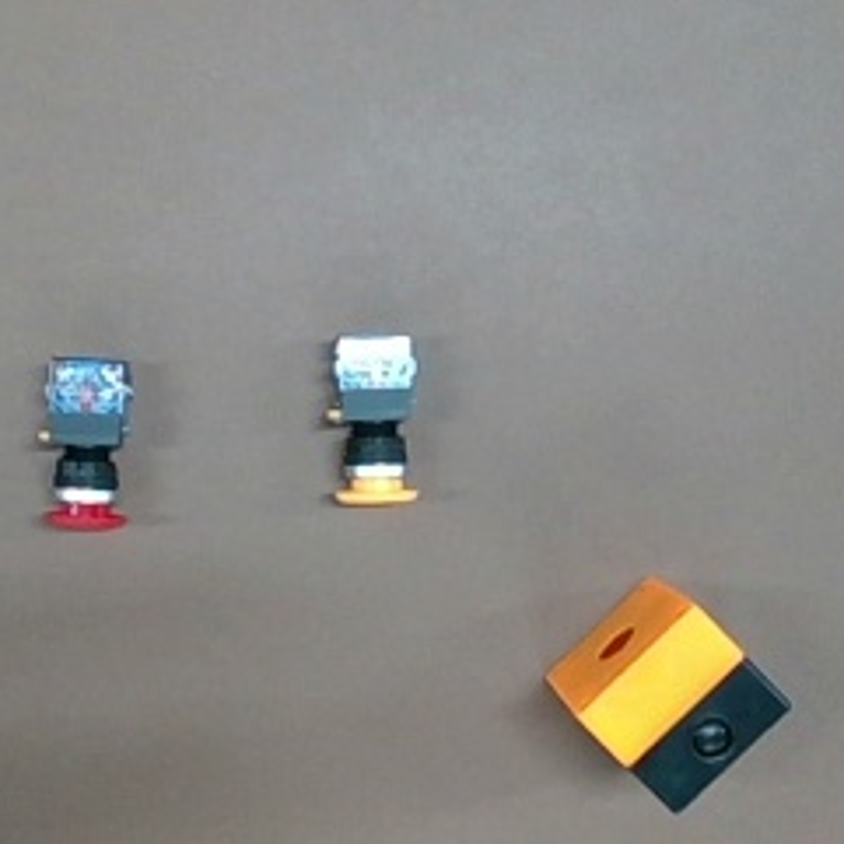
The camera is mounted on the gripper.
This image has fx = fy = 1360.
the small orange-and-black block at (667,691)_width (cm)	8.9
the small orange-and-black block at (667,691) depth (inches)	23.1
